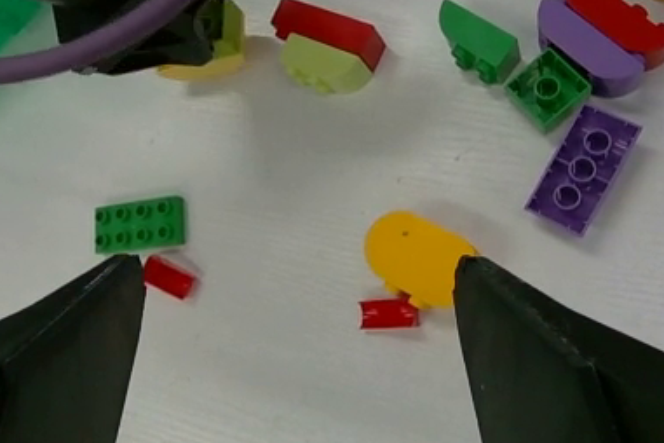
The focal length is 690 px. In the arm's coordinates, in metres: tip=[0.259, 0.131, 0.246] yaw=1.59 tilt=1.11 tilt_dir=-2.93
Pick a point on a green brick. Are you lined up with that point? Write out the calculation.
Green brick: at (548, 89)
Going straight down, the gripper lands at: (460, 304)
Error right in the image ≈ 0.054 m
Error up in the image ≈ 0.113 m
Image right, in the arm's axes = (cos(yaw), sin(yaw)) = (cos(1.59), sin(1.59)) = (-0.019, 1.000)
Image up, in the arm's axes = (-sin(yaw), cos(yaw)) = (-1.000, -0.019)
Move = error right * image right + error up * image up = 0.054 * (-0.019, 1.000) + 0.113 * (-1.000, -0.019) = (-0.114, 0.052) m
New position = tip + move = (0.259, 0.131) + (-0.114, 0.052) = (0.145, 0.183) m
Distance to move = sqrt((-0.114)^2 + 0.052^2) = 0.125 m
Lined up (within 0.02 m)? 0.125 >= 0.02, so no
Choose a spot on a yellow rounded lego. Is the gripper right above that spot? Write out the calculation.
Yellow rounded lego: at (412, 253)
Going straight down, the gripper lands at: (460, 304)
Error right in the image ≈ -0.020 m
Error up in the image ≈ 0.025 m
Image right, in the arm's axes = (cos(yaw), sin(yaw)) = (cos(1.59), sin(1.59)) = (-0.019, 1.000)
Image up, in the arm's axes = (-sin(yaw), cos(yaw)) = (-1.000, -0.019)
Move = error right * image right + error up * image up = -0.020 * (-0.019, 1.000) + 0.025 * (-1.000, -0.019) = (-0.025, -0.020) m
New position = tip + move = (0.259, 0.131) + (-0.025, -0.020) = (0.234, 0.111) m
Distance to move = sqrt((-0.025)^2 + (-0.020)^2) = 0.032 m
Lined up (within 0.02 m)? 0.032 >= 0.02, so no
